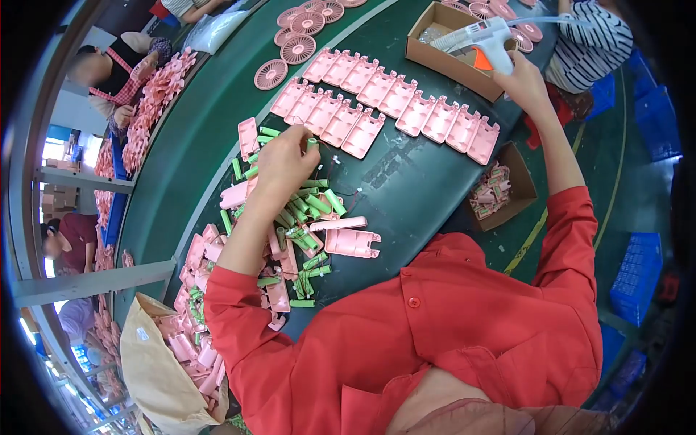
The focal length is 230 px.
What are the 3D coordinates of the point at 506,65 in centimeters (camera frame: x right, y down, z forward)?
(26.4, -25.2, 23.8)

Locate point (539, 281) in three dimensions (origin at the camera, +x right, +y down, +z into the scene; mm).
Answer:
(276, 94, 225)

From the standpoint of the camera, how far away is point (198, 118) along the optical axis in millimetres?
503

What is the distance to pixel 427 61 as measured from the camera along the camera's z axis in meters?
0.350

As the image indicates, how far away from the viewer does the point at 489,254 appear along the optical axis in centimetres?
102.6

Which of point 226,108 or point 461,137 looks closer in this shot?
point 461,137

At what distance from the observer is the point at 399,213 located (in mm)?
383

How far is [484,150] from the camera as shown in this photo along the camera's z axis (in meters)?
0.347

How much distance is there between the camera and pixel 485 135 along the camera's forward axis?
0.349 meters

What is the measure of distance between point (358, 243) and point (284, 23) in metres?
0.621

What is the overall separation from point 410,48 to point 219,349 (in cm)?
59.1

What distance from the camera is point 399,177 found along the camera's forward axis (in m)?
0.382

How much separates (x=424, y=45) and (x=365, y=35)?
0.547 ft

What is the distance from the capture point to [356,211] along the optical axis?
39.2cm

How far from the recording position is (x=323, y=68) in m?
0.403

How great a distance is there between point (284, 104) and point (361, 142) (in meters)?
0.190

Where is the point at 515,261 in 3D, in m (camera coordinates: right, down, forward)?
(0.954, 0.259, 0.998)

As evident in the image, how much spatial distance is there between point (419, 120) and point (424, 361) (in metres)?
0.374

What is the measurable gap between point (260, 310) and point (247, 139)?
34.7 cm
